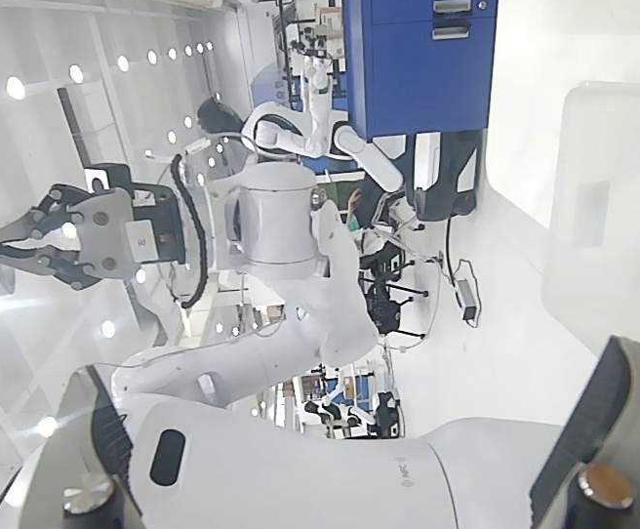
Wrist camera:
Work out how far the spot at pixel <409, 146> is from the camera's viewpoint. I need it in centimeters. 240.6
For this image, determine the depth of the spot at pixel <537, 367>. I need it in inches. 78.7
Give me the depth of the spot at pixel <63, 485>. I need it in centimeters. 8.4
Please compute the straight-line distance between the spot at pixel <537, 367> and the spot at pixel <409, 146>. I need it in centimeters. 120.8
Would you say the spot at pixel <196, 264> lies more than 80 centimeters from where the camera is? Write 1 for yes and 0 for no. 0
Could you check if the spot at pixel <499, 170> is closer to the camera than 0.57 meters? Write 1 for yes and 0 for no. 0
